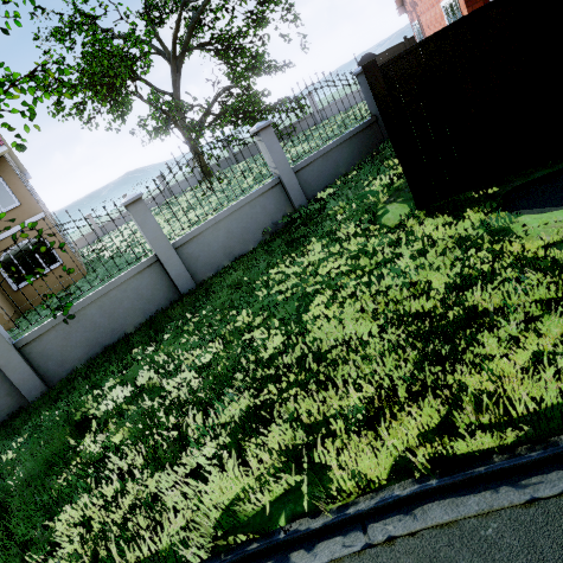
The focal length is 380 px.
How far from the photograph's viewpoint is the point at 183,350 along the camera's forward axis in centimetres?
624

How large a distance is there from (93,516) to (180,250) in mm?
5665

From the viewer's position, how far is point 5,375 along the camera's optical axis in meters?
7.18

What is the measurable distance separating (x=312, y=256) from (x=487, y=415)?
4584 mm

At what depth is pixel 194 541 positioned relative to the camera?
126 inches

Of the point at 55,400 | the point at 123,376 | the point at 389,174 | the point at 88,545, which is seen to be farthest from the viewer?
the point at 389,174

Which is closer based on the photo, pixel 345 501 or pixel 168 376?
pixel 345 501

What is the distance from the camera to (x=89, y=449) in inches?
192

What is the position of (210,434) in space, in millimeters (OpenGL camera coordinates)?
(-806, -1678, -4298)

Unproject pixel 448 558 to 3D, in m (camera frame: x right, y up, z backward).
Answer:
(0.99, -1.66, -2.54)

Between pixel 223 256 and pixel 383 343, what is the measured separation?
5.60m

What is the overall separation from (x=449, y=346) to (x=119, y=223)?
3276 centimetres

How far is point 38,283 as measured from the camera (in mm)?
15769

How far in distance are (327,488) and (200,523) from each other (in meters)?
1.12

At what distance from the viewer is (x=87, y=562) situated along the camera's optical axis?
3.45 m

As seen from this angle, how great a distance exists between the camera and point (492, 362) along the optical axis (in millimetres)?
3382

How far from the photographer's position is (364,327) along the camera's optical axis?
460cm

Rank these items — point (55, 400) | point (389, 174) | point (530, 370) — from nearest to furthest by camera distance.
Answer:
1. point (530, 370)
2. point (55, 400)
3. point (389, 174)

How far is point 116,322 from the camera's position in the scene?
8110mm

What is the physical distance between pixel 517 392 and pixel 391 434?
1020 millimetres

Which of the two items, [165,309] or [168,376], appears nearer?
[168,376]

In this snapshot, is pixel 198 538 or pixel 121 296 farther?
pixel 121 296

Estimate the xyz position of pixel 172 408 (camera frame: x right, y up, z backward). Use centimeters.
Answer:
(-144, -164, -500)
